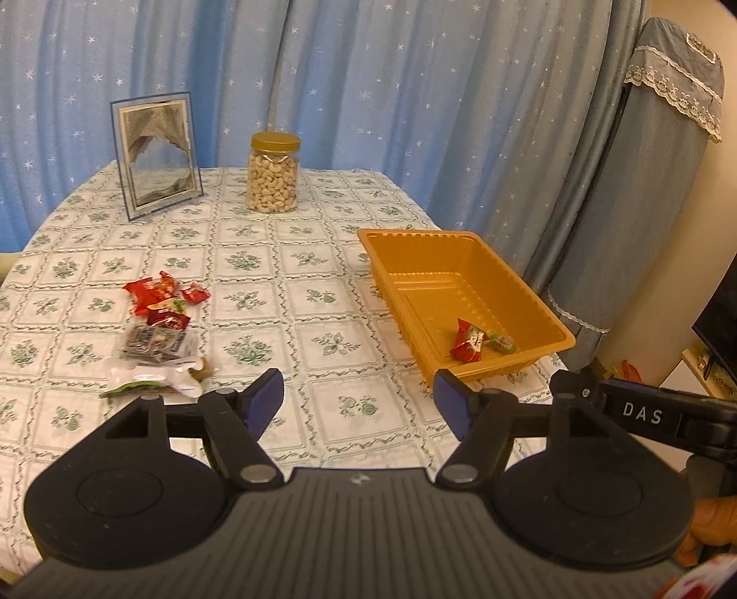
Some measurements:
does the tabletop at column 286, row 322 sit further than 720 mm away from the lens no
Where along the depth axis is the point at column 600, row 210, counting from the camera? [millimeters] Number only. 1047
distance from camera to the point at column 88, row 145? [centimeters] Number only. 65.0
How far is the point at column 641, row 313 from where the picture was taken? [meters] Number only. 1.202
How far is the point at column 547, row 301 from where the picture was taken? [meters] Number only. 1.346
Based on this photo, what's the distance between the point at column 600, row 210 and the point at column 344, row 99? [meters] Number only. 1.002
